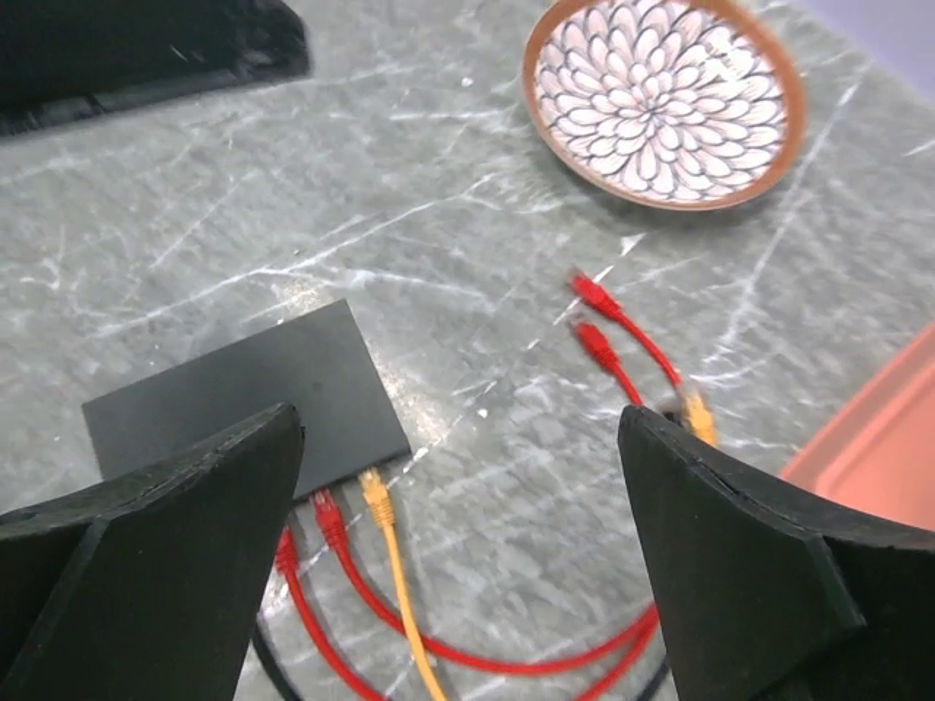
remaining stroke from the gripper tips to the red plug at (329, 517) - 5.0 cm.
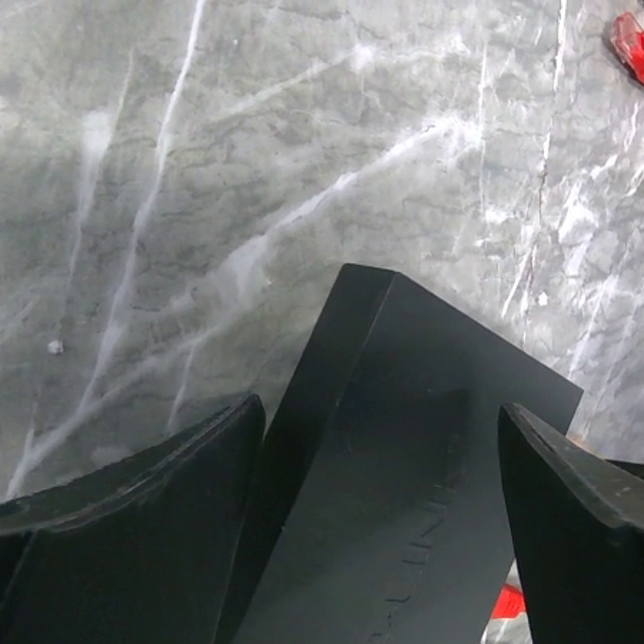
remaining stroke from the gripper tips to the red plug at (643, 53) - 13.9 cm.
